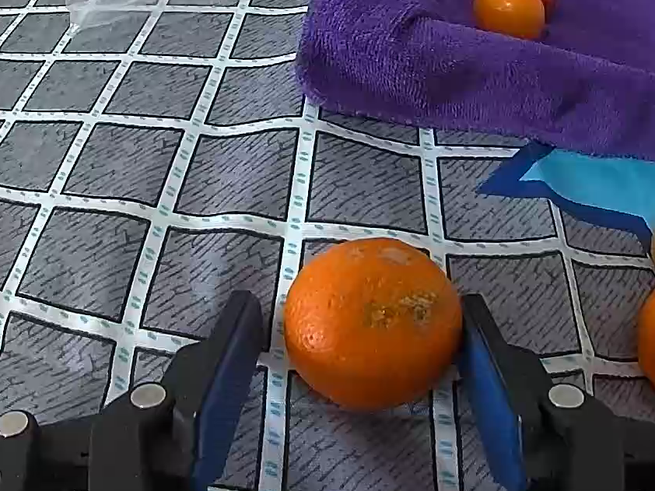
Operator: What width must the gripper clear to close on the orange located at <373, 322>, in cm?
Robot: 4.0 cm
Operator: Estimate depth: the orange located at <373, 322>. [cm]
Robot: 9.6 cm
